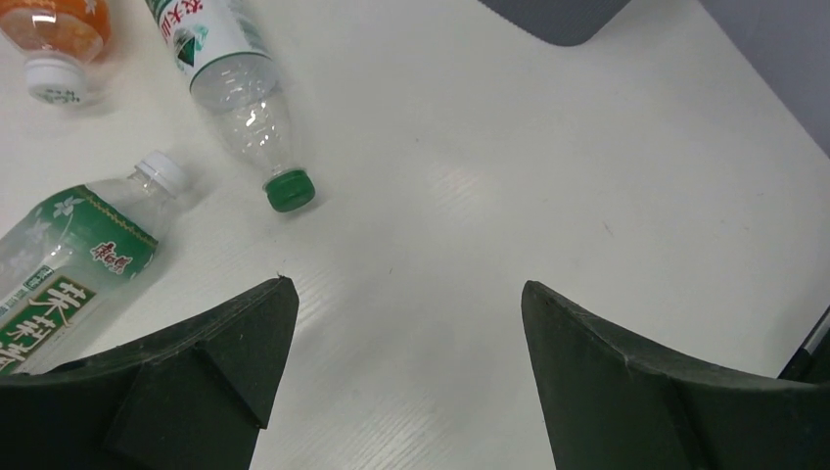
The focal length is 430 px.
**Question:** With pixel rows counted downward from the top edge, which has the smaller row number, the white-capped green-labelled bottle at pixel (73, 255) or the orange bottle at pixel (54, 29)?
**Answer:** the orange bottle

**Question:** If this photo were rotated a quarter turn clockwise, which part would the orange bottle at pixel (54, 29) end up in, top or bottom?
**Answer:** top

